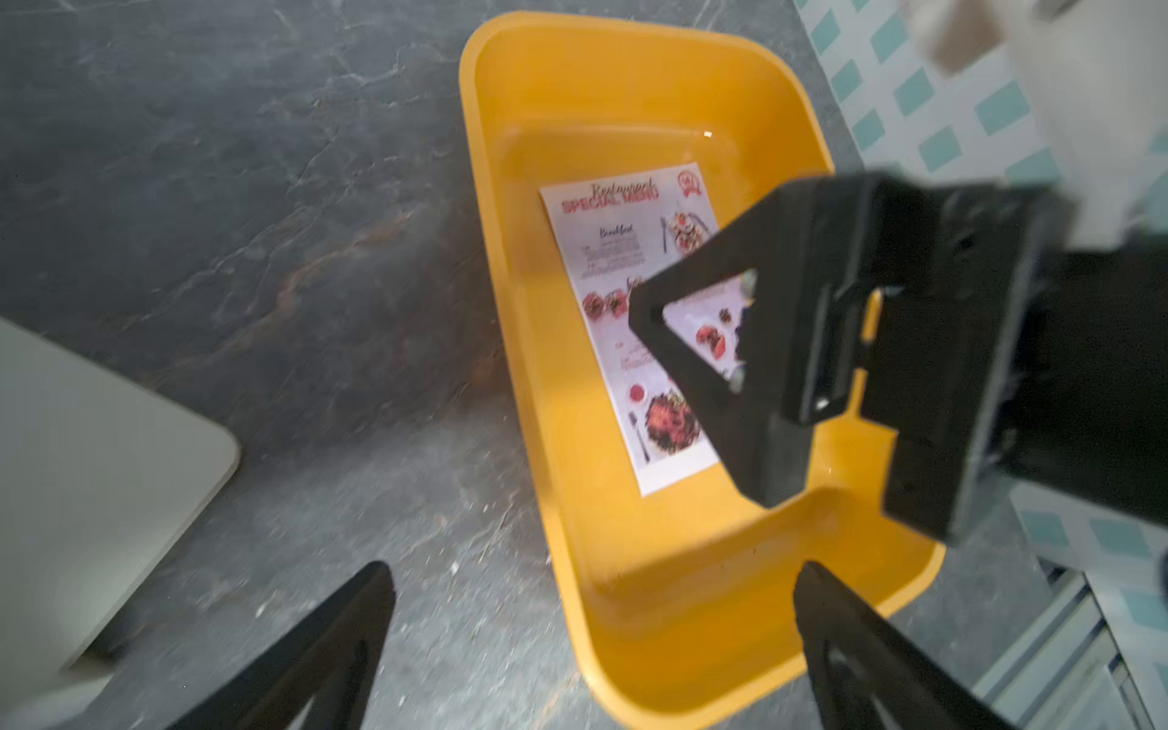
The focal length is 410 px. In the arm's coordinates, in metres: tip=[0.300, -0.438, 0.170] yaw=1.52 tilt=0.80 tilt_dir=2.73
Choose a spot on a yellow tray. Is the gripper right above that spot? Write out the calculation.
Yellow tray: pixel (590, 97)
Going straight down, the gripper lands at: (496, 520)
Error right in the picture: about 0.046 m
Error up in the picture: about 0.263 m
Picture right, in the arm's axes = (cos(yaw), sin(yaw)) = (cos(1.52), sin(1.52)) = (0.051, 0.999)
Picture up, in the arm's axes = (-sin(yaw), cos(yaw)) = (-0.999, 0.051)
Move = error right * picture right + error up * picture up = 0.046 * (0.051, 0.999) + 0.263 * (-0.999, 0.051) = (-0.260, 0.059) m
New position = tip + move = (0.300, -0.438) + (-0.260, 0.059) = (0.040, -0.379) m
Distance to move = sqrt((-0.260)^2 + 0.059^2) = 0.267 m
Lined up (within 0.02 m)? 0.267 >= 0.02, so no
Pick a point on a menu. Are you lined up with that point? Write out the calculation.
Menu: pixel (630, 224)
Going straight down, the gripper lands at: (496, 520)
Error right in the picture: about 0.086 m
Error up in the picture: about 0.192 m
Picture right, in the arm's axes = (cos(yaw), sin(yaw)) = (cos(1.52), sin(1.52)) = (0.051, 0.999)
Picture up, in the arm's axes = (-sin(yaw), cos(yaw)) = (-0.999, 0.051)
Move = error right * picture right + error up * picture up = 0.086 * (0.051, 0.999) + 0.192 * (-0.999, 0.051) = (-0.187, 0.096) m
New position = tip + move = (0.300, -0.438) + (-0.187, 0.096) = (0.113, -0.342) m
Distance to move = sqrt((-0.187)^2 + 0.096^2) = 0.210 m
Lined up (within 0.02 m)? 0.210 >= 0.02, so no
